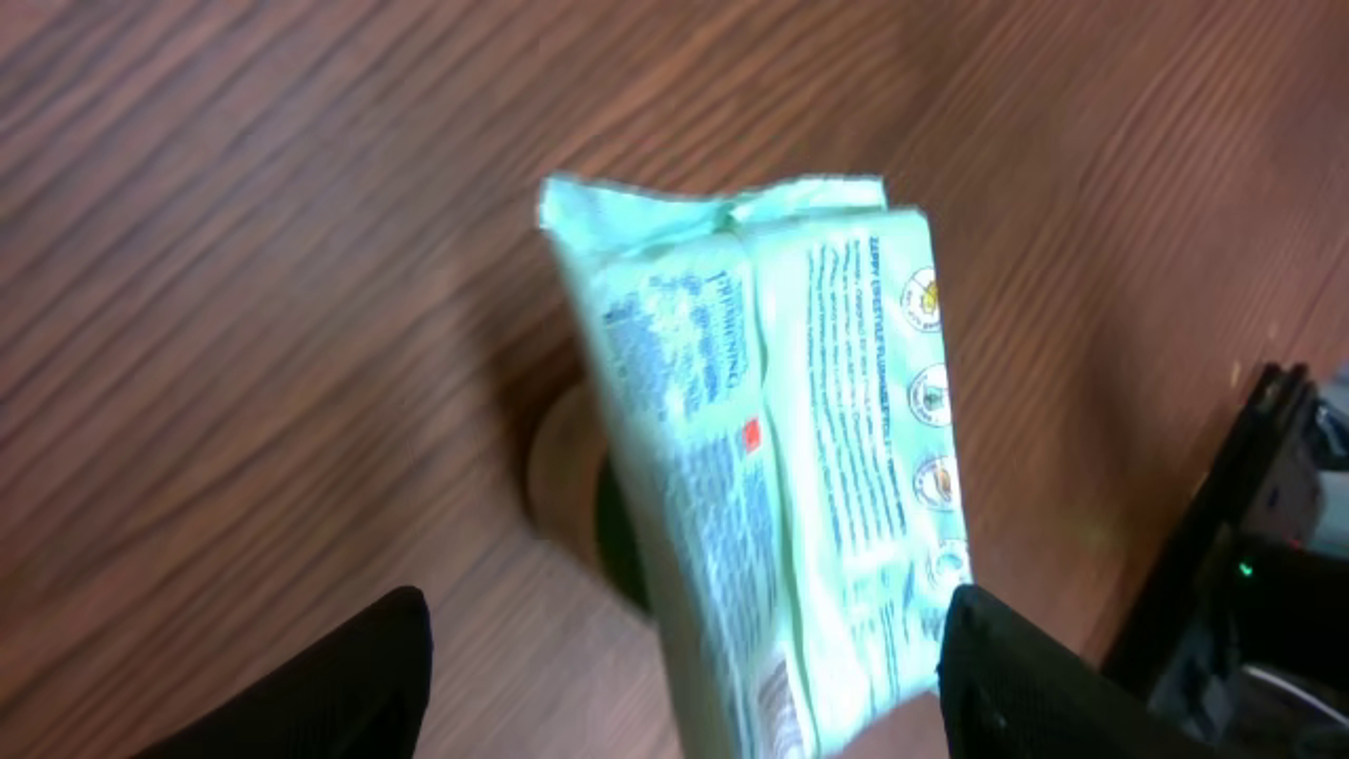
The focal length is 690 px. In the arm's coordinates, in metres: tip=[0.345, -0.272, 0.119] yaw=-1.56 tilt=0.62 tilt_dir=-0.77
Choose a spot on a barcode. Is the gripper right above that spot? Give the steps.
Barcode: pixel (780, 726)
Where the gripper would land: (485, 481)
Gap right in the image ≈ 0.035 m
Gap up in the image ≈ -0.032 m
Image right, in the arm's axes = (cos(yaw), sin(yaw)) = (cos(-1.56), sin(-1.56)) = (0.011, -1.000)
Image up, in the arm's axes = (-sin(yaw), cos(yaw)) = (1.000, 0.011)
Move = gap right × image right + gap up × image up = 0.035 × (0.011, -1.000) + (-0.032) × (1.000, 0.011) = (-0.032, -0.035) m
Goal = tip + move = (0.345, -0.272) + (-0.032, -0.035) = (0.313, -0.307) m
Length of the move = √((-0.032)² + (-0.035)²) = 0.047 m
Lined up (within 0.02 m)? 0.047 ≥ 0.02, so no
